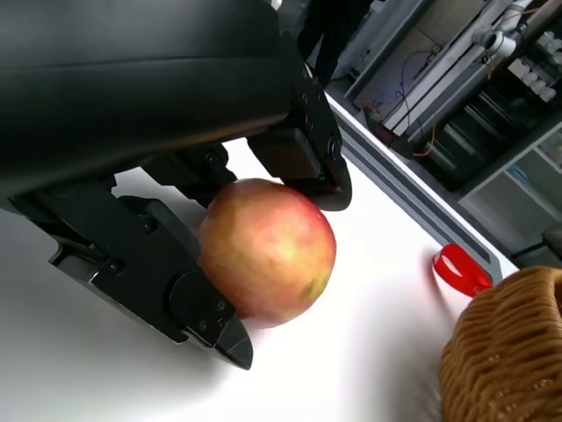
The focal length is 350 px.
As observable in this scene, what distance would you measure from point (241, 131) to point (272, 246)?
49 mm

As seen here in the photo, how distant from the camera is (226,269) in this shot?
12.3cm

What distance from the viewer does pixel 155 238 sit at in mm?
88

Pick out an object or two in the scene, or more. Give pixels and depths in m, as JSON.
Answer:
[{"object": "apple", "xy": [268, 249], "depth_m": 0.122}]

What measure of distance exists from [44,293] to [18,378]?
32mm

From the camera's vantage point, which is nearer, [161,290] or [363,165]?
[161,290]

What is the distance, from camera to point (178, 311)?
9.4 cm

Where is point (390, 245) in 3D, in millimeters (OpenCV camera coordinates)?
(93, 31, 312)

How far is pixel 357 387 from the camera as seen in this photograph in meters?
0.185

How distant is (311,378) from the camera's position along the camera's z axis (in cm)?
17.3

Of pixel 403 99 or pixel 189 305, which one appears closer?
pixel 189 305

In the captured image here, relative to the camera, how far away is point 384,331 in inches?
8.94

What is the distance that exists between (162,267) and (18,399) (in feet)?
0.240

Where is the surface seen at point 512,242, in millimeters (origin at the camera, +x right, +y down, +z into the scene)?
(2081, 288, 3174)

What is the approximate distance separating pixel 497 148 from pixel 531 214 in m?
0.861

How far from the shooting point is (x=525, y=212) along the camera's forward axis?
308.1cm

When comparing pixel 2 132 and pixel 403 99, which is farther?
pixel 403 99

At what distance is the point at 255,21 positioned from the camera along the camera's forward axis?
0.266ft
